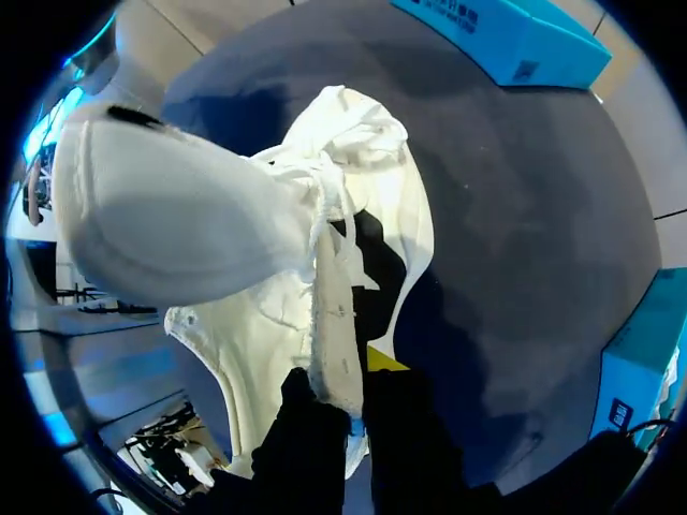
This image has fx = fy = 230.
Find the distance between point <204, 423> and the camera. approximately 251 mm
distance camera point <440, 253> approximately 209 mm
how far is point <204, 423> from point <417, 285> in real life approximately 418 mm
